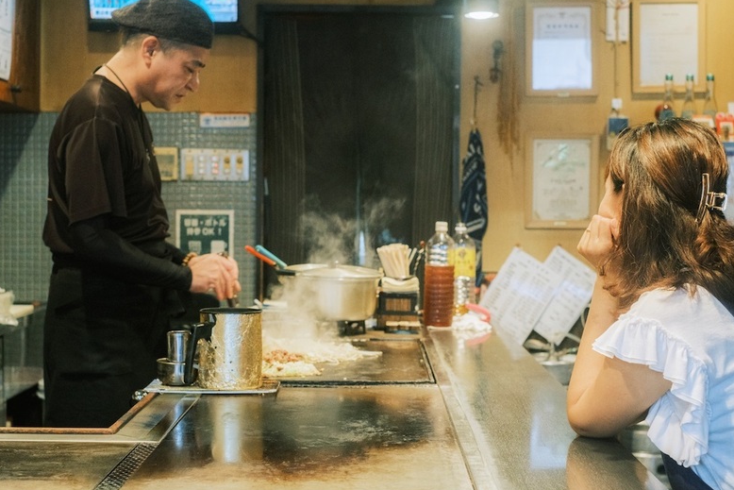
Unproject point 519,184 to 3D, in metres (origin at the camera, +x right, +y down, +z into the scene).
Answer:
(0.85, -0.34, 4.65)

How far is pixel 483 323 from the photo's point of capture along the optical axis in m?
3.18

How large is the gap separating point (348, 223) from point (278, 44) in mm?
1068

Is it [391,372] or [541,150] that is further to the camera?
[541,150]

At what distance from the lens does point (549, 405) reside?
1908 millimetres

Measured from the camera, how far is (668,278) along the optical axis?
5.19 feet

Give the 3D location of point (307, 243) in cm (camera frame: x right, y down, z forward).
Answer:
(-34, -1, 471)

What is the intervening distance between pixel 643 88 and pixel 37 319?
3.47 m

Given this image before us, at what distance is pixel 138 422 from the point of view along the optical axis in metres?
1.65

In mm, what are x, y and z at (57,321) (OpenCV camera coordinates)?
(-925, 228, 2478)

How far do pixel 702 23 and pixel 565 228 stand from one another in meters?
1.33

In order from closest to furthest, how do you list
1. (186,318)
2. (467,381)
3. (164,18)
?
1. (467,381)
2. (164,18)
3. (186,318)

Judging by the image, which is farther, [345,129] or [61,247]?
[345,129]

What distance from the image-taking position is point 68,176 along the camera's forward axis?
7.84 ft

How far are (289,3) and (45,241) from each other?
2512mm

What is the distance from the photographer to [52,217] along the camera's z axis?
249cm

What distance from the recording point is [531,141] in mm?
4631

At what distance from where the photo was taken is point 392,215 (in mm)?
4750

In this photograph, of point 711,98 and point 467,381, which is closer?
point 467,381

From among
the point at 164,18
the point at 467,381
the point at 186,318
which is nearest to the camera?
the point at 467,381

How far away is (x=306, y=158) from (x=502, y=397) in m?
2.93

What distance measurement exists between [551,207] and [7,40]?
9.67 feet

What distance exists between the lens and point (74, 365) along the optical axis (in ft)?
8.01
